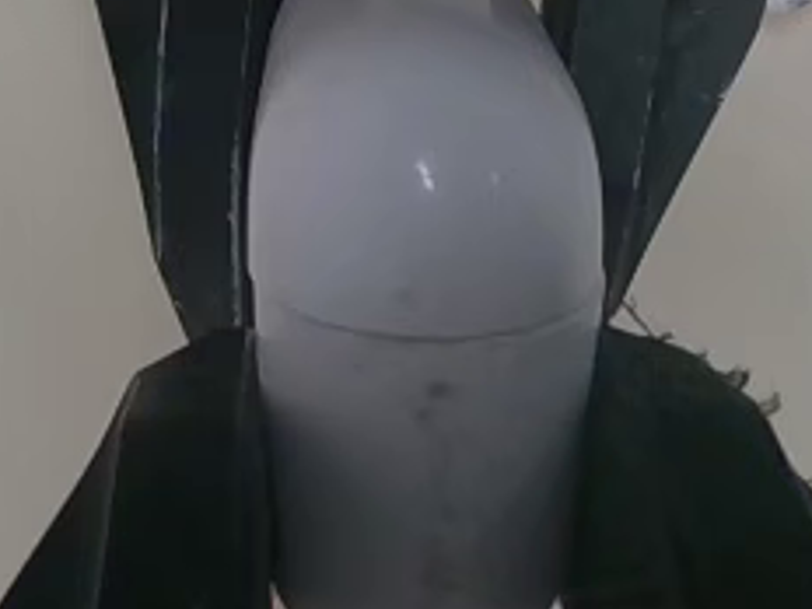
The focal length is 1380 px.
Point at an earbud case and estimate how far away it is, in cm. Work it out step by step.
Pixel: (425, 162)
Edges: (253, 287), (603, 287)
Size in the image = 603 - 253 = 350 px
Physical size ~ 2.1 cm
Distance from the camera = focal length * physical size / size in the image = 1380 * 2.1 / 350 = 8.3 cm
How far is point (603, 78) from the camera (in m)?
0.102
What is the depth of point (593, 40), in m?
0.101
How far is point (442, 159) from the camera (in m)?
0.076
